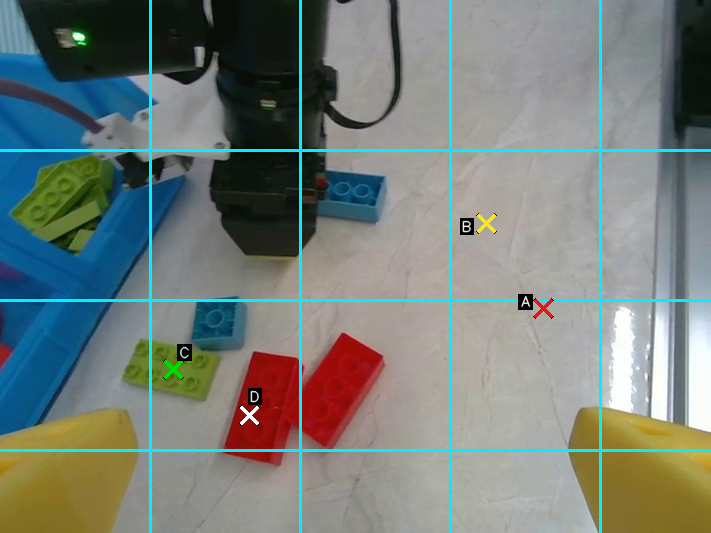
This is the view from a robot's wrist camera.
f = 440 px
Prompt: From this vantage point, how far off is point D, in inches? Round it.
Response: 10 inches.

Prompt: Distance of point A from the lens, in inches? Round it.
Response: 12 inches.

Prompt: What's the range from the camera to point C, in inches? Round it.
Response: 12 inches.

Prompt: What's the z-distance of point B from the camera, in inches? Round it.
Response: 13 inches.

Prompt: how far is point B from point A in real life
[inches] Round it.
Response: 3 inches.

